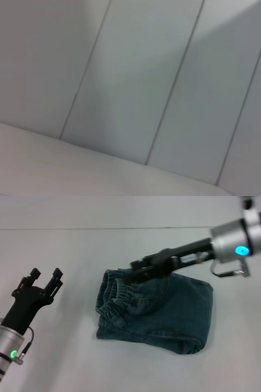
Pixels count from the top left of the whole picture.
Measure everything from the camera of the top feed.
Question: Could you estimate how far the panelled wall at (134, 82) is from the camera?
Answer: around 1010mm

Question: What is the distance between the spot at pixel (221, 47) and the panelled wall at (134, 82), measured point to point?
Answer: around 432mm

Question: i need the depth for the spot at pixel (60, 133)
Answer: around 940mm

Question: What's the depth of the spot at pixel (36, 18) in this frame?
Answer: around 861mm

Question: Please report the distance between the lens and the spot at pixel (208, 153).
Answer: around 1173mm

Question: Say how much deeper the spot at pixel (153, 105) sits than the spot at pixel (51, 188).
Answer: around 571mm

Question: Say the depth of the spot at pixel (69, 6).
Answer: around 892mm

